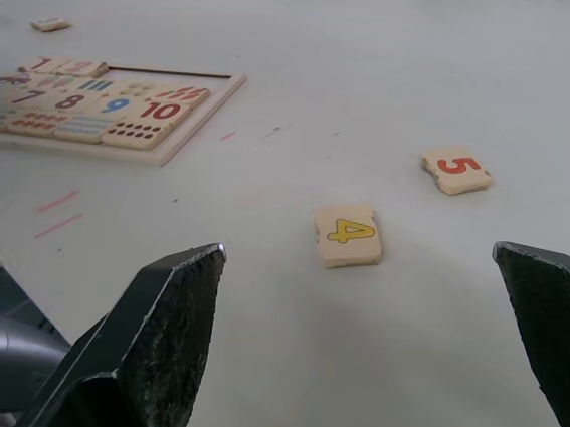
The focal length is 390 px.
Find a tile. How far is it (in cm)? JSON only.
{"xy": [347, 230], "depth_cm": 17.4}
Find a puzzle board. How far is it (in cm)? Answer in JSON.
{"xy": [56, 107], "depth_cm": 27.4}
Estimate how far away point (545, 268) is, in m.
0.079
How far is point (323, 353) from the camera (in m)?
0.137
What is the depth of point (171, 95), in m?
0.281
